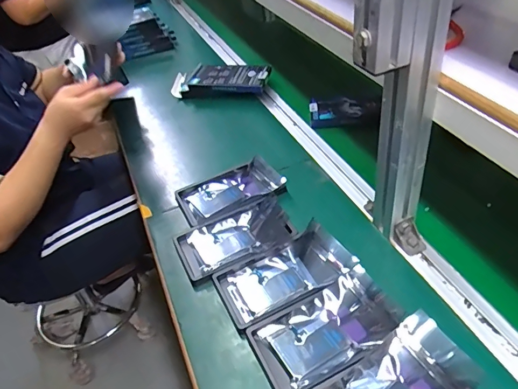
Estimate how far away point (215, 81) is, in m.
0.914
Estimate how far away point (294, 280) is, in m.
0.517
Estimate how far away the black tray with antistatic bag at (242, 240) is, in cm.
59.1
